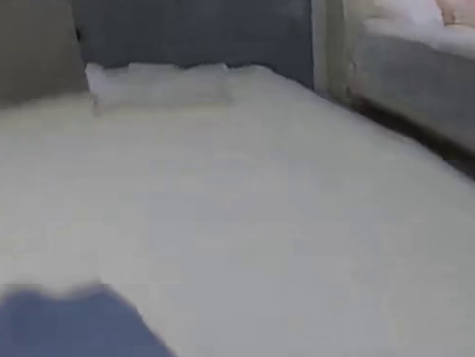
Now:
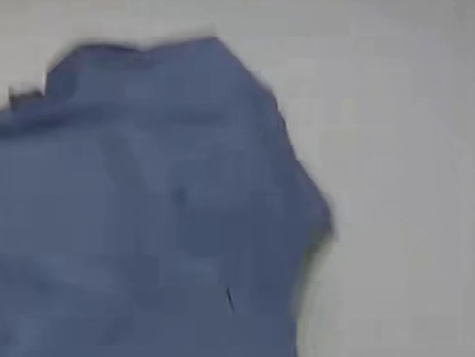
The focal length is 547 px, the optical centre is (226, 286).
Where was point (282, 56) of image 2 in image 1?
[160, 241]
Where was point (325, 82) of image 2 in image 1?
[201, 268]
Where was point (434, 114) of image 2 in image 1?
[308, 289]
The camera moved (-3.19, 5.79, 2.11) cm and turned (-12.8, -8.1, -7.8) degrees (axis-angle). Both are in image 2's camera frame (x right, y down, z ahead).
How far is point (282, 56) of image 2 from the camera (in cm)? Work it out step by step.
Match in image 1: (160, 241)
Lens distortion: too large to triangulate
Estimated depth ≈ 52.5 cm
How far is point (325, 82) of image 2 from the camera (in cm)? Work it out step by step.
Match in image 1: (201, 268)
Lens distortion: too large to triangulate
Estimated depth ≈ 47.6 cm
